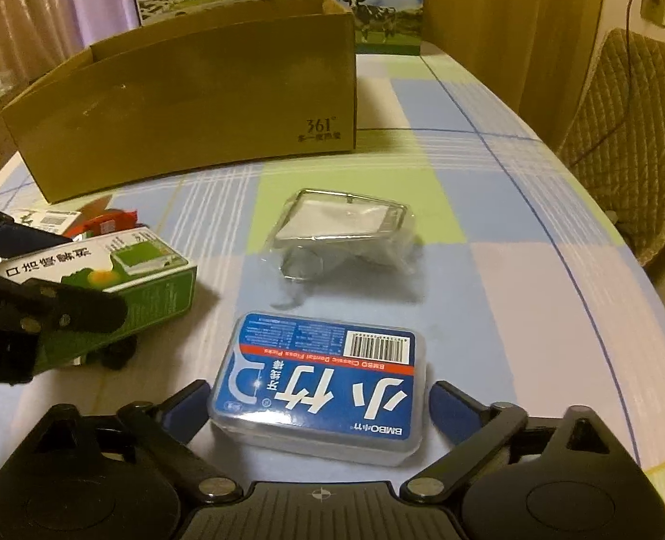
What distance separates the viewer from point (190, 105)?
0.831ft

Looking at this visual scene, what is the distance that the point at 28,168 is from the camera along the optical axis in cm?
25.6

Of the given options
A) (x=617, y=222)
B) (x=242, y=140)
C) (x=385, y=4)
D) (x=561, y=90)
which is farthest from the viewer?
(x=561, y=90)

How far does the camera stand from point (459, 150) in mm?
319

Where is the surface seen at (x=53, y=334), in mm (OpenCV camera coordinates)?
(-110, 23, 107)

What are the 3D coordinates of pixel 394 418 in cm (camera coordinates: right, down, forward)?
(2.1, 4.8, 10.8)

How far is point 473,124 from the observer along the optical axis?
36.1cm

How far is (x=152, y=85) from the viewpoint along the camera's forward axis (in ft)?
0.761

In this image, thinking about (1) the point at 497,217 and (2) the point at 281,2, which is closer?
(1) the point at 497,217

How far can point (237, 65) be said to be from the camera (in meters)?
0.235

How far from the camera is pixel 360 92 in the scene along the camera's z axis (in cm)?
41.4

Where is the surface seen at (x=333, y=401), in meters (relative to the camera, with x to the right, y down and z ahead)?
(0.001, 0.043, 0.113)

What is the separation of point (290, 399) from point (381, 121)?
32.4 centimetres

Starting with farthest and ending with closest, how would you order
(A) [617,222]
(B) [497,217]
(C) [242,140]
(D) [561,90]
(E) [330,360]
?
1. (D) [561,90]
2. (A) [617,222]
3. (C) [242,140]
4. (B) [497,217]
5. (E) [330,360]

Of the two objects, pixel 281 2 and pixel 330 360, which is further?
pixel 281 2

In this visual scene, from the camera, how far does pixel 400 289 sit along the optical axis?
0.672 ft

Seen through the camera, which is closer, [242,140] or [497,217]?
[497,217]

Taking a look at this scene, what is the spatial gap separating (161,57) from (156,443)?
270 mm

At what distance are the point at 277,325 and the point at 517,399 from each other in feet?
0.409

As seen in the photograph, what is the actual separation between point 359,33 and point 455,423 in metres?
0.622

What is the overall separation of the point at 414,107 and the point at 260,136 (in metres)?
0.203

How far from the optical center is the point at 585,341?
17.3 centimetres

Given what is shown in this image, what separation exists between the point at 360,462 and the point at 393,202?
0.476 feet
